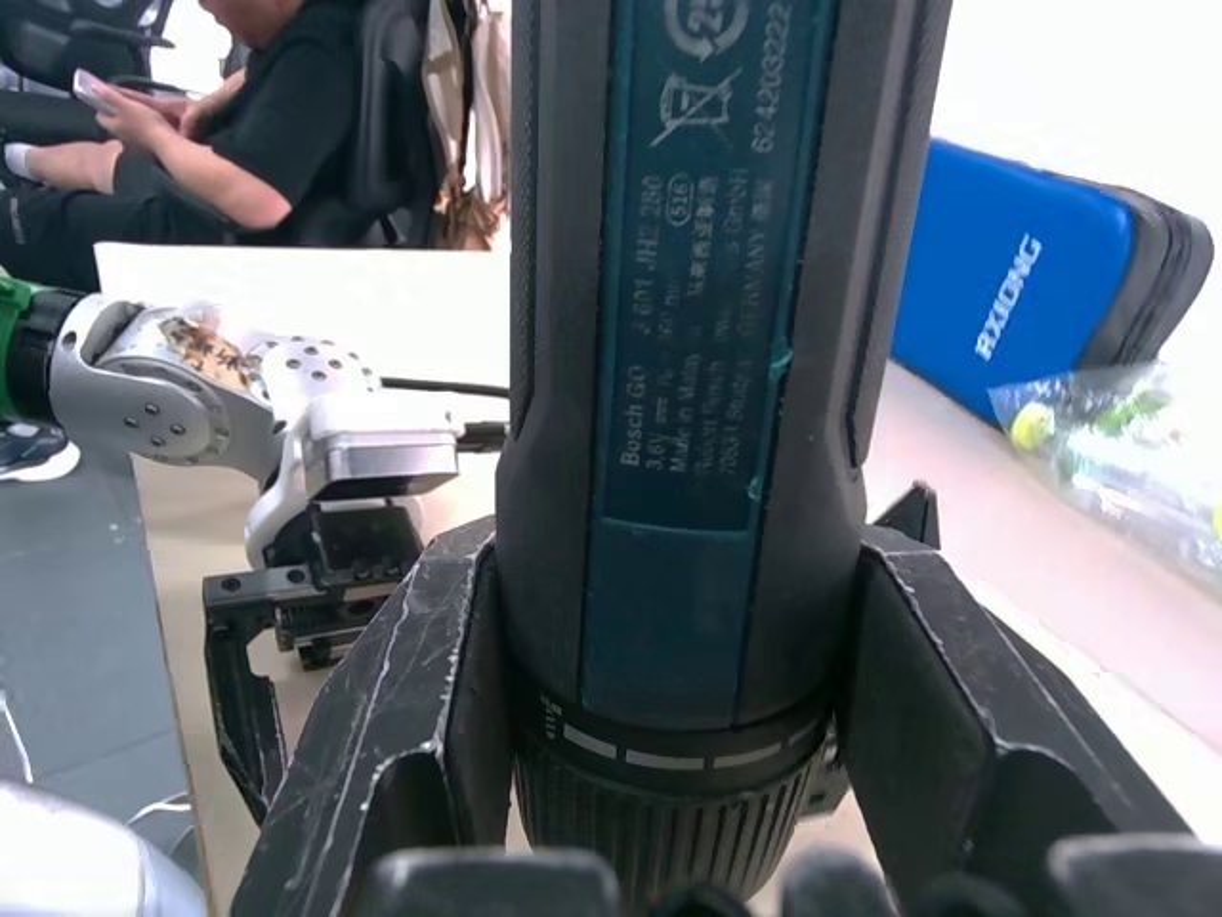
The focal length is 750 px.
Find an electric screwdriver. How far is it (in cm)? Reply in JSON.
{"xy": [718, 153], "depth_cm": 5.6}
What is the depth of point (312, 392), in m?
0.280
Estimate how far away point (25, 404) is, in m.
0.276
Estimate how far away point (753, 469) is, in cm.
6.2
